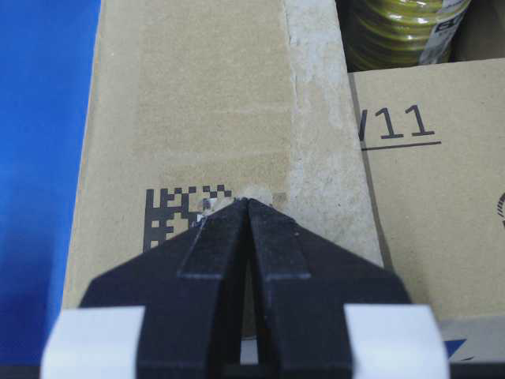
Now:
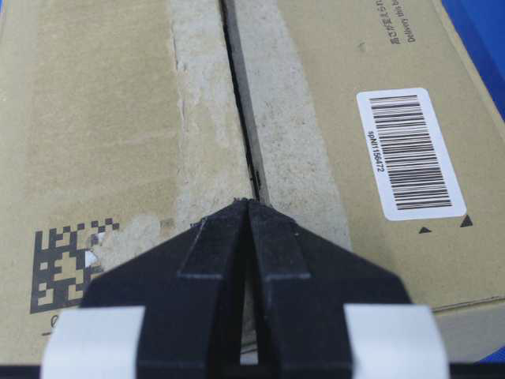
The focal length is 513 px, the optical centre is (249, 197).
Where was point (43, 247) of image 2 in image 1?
[155, 205]
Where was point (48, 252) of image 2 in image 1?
[159, 210]
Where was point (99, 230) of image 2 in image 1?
[211, 195]
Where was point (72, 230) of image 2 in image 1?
[183, 192]
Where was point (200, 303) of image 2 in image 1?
on the gripper
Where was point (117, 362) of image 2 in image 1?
on the gripper
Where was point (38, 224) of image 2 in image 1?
[149, 182]
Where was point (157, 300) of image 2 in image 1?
on the gripper
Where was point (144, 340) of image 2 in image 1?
on the gripper
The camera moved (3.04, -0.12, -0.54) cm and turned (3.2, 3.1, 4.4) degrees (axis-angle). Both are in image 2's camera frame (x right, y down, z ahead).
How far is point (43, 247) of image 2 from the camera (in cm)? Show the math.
Match in image 1: (155, 205)
Lens distortion: small
Corrected for the turn = (155, 205) rotated by (-3.2, -3.1, -4.4) degrees = (128, 242)
Shift in x = 128 - 43 = 85 px
Pixels from centre = 128 - 249 = -121 px
Depth = (focal length * move right - pixels from centre * move ahead) / shift = (513 * 3.04 - (-121) * (-0.54)) / 85 = (1559.52 - 65.34) / 85 = 1494.18 / 85 = 17.6 cm
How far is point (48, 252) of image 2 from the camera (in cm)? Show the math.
Match in image 1: (159, 210)
Lens distortion: small
Corrected for the turn = (159, 210) rotated by (-3.2, -3.1, -4.4) degrees = (132, 247)
Shift in x = 132 - 48 = 84 px
Pixels from centre = 132 - 249 = -117 px
Depth = (focal length * move right - pixels from centre * move ahead) / shift = (513 * 3.04 - (-117) * (-0.54)) / 84 = (1559.52 - 63.18) / 84 = 1496.34 / 84 = 17.8 cm
